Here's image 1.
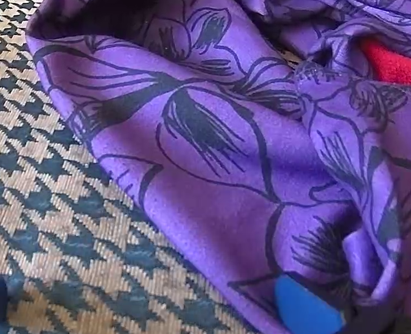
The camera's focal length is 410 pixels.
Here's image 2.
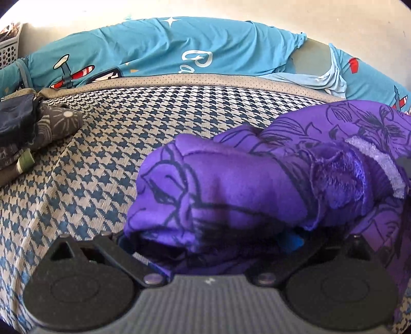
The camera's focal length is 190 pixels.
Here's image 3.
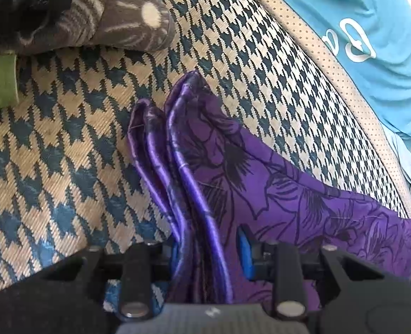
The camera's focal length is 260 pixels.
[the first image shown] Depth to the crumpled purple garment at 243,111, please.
19 cm or so.
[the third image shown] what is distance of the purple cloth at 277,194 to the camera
Looks like 20 cm.
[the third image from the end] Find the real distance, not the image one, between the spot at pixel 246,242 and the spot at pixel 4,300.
approx 9 cm
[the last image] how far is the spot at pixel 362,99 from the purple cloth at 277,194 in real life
The distance is about 28 cm.
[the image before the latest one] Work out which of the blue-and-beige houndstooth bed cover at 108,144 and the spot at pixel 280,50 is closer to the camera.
The blue-and-beige houndstooth bed cover at 108,144, by the look of it.
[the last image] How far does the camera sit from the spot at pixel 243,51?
Close to 23 cm.
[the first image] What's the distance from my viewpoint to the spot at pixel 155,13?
26 cm.
